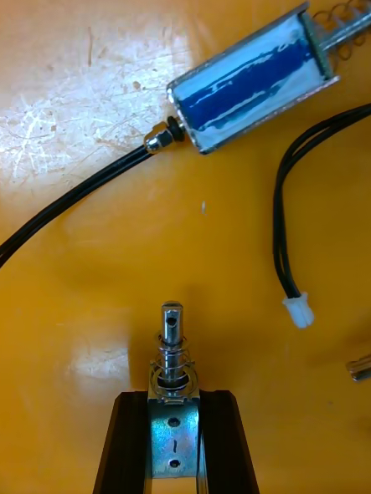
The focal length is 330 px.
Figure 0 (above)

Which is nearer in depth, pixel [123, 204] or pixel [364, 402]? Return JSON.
{"value": "pixel [123, 204]"}
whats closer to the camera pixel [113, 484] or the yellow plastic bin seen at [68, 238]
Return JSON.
{"value": "pixel [113, 484]"}
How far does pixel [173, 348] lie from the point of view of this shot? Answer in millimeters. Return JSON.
{"value_mm": 89}
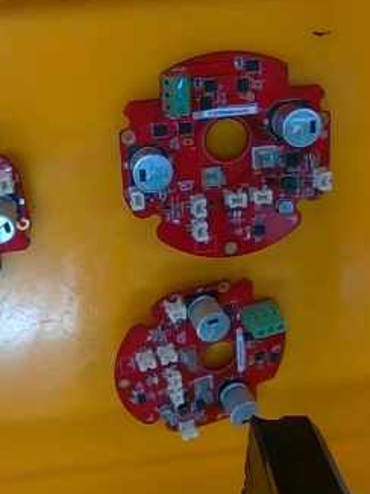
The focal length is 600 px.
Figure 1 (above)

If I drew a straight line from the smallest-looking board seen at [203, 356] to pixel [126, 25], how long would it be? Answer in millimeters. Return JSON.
{"value_mm": 174}
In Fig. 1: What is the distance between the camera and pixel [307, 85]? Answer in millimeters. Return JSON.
{"value_mm": 256}
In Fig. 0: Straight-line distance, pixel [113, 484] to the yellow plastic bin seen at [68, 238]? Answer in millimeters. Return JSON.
{"value_mm": 61}
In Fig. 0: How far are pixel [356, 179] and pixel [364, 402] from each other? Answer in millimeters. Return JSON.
{"value_mm": 74}
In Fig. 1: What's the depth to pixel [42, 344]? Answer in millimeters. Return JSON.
{"value_mm": 307}
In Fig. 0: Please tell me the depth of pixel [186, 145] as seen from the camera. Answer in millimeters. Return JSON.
{"value_mm": 82}
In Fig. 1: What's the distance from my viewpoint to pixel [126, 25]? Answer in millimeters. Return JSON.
{"value_mm": 229}
